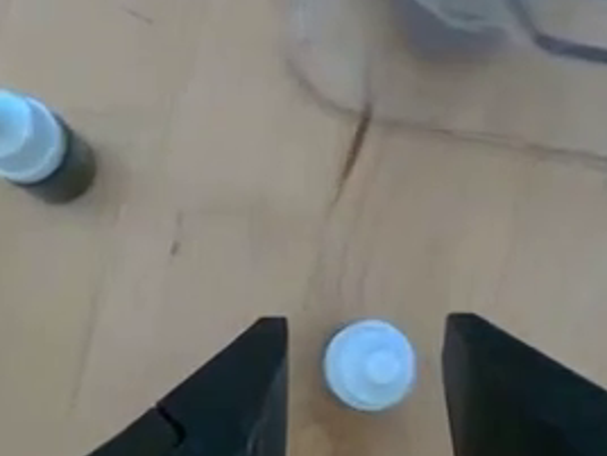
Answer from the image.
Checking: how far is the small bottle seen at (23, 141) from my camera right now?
Depth: 14.9 cm.
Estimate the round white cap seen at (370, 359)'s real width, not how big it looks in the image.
I'd say 2.1 cm.
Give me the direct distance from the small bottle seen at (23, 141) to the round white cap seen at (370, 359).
About 8.8 cm, straight-line.
